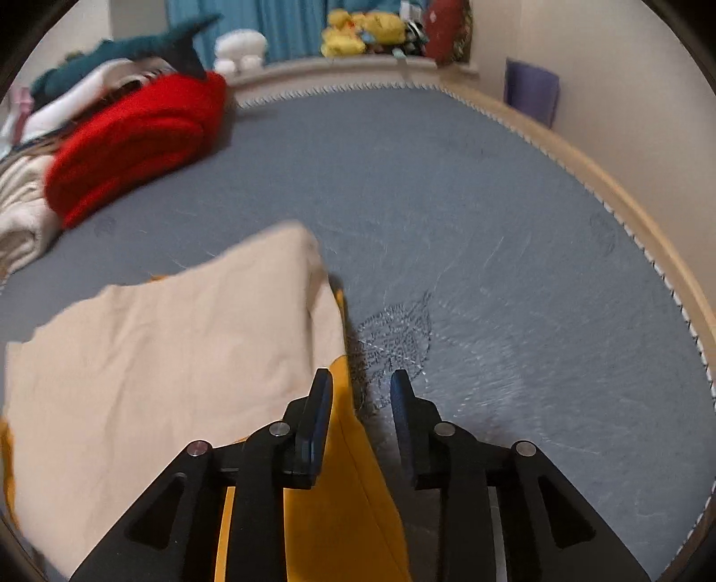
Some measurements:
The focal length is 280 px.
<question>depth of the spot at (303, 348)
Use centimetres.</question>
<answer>roughly 19.4 centimetres</answer>
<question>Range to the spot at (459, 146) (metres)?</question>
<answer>roughly 0.480 metres</answer>
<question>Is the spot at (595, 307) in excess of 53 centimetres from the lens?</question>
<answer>nope</answer>
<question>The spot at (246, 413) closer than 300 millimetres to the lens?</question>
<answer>yep</answer>
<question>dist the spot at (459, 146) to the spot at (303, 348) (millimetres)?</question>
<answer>roughly 522 millimetres</answer>
